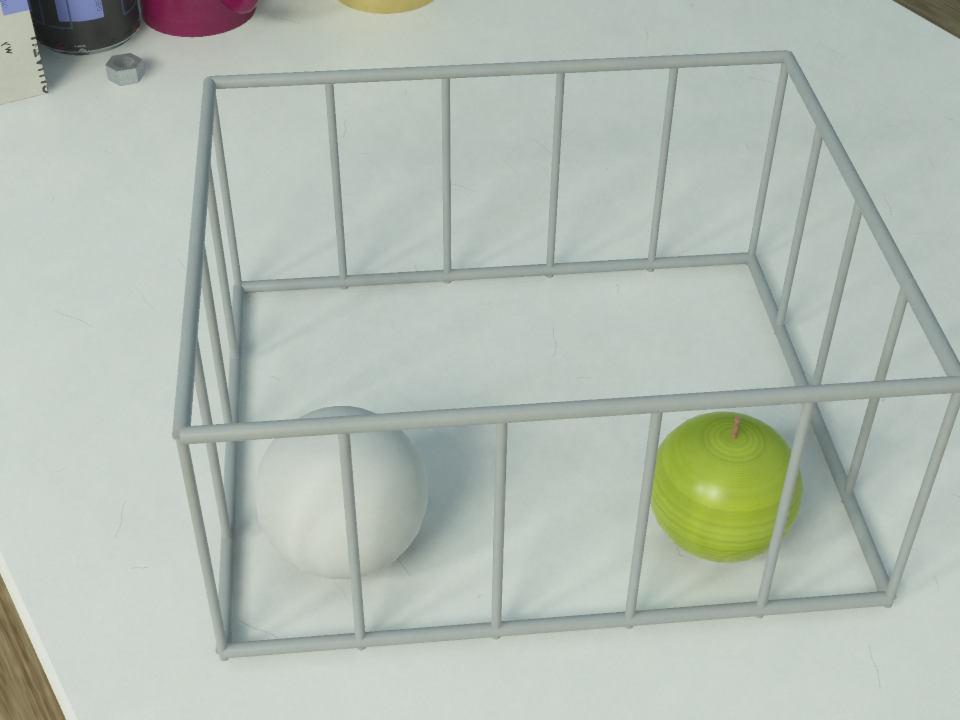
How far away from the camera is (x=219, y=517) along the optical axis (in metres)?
0.538

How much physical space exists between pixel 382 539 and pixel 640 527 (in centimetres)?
9.6

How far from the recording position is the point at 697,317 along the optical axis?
26.01 inches

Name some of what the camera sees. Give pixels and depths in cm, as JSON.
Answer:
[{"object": "ball", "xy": [317, 502], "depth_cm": 49.7}]

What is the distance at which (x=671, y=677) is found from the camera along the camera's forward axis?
1.665 ft

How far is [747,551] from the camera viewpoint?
52.3cm

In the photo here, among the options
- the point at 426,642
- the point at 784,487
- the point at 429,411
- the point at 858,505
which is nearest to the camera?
the point at 429,411

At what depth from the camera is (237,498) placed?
57.1 cm

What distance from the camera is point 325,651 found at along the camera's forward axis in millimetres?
515

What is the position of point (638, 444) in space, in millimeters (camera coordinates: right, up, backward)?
(69, -37, -597)

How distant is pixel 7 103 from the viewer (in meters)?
0.798

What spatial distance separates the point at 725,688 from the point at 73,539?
0.265 m

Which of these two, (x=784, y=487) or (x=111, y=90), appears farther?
(x=111, y=90)

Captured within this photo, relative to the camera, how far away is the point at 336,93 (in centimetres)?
81.0

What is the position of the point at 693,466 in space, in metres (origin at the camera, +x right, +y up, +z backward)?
(0.081, -0.040, -0.518)

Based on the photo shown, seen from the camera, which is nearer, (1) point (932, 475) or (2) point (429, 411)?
(2) point (429, 411)

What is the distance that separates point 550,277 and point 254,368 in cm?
15.5
